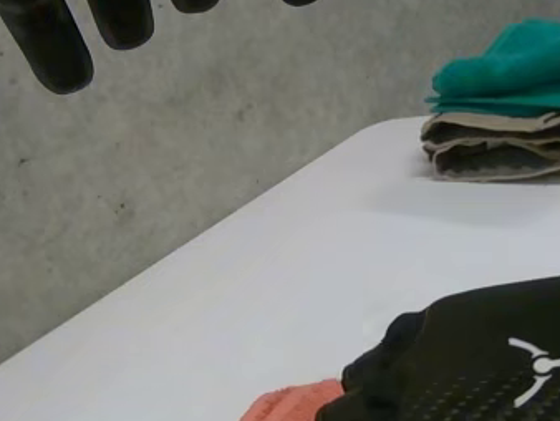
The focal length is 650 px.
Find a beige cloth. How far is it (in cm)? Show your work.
Location: (469, 146)
Edge pixels: (506, 116), (507, 179)
Apparent size = √((507 − 506)² + (179 − 116)²) = 63 px
Actual size ≈ 5.9 cm
Depth = focal length × actual size ÷ apparent size = 650 × 5.9 ÷ 63 = 60.9 cm
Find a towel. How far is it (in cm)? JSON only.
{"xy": [506, 125], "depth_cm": 59.5}
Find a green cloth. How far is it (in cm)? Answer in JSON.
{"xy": [521, 80], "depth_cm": 59.0}
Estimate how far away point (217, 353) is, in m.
0.501
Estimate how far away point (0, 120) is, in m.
0.629
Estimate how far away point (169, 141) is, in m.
0.763
